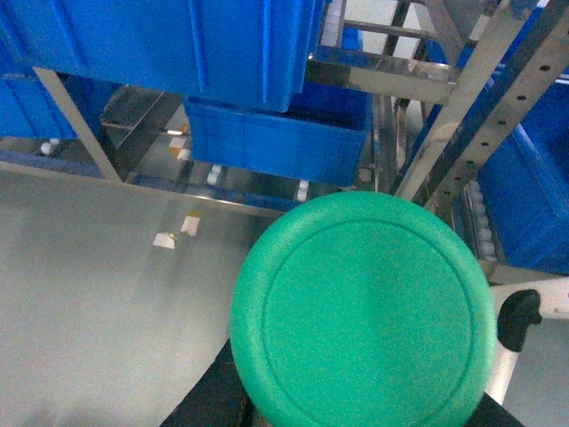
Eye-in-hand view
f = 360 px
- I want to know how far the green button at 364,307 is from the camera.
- The camera is 0.066 meters from the green button at 364,307.
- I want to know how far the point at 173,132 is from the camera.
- The camera is 1.057 meters from the point at 173,132.
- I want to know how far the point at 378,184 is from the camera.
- The camera is 0.943 meters from the point at 378,184.
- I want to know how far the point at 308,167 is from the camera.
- The camera is 0.872 meters from the point at 308,167.
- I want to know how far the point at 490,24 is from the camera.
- The camera is 0.410 meters from the point at 490,24.
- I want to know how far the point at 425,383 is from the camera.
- The camera is 0.063 meters from the point at 425,383.
